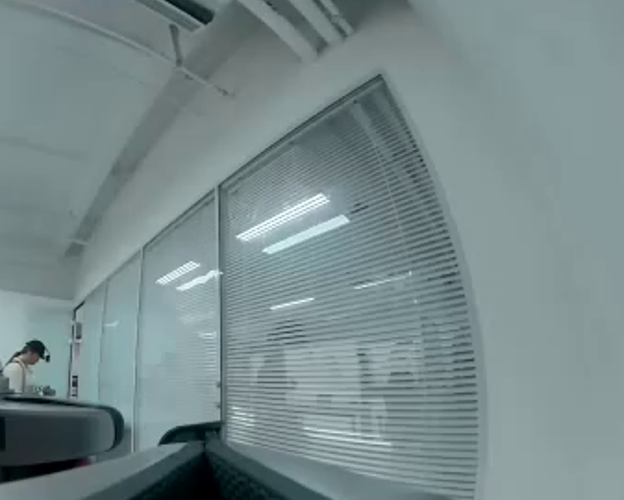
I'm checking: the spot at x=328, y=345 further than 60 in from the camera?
No.
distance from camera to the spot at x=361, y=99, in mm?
1390
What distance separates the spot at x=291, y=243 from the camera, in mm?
1388
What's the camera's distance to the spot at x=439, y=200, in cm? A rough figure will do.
105
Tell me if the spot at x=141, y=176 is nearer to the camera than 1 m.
No.
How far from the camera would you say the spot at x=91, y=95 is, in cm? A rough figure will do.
200
